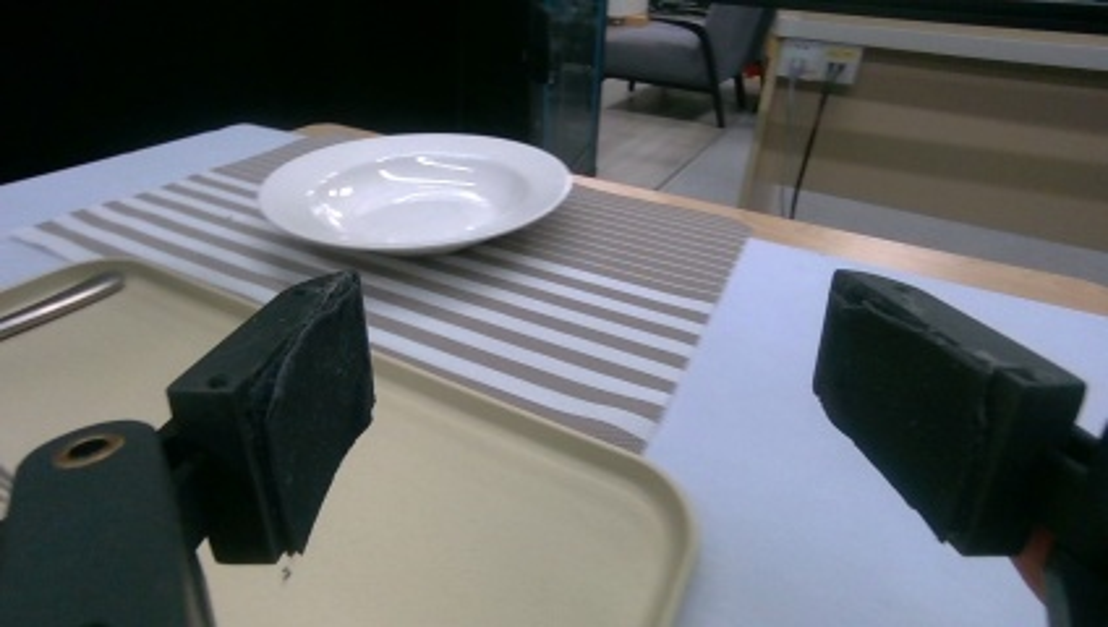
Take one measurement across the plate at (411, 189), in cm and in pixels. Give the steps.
Real size: about 20.3 cm
Edges: (260, 194), (568, 194)
Size in the image = 568 - 260 = 308 px
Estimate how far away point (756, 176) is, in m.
1.489
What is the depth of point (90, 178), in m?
0.478
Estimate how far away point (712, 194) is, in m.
2.301
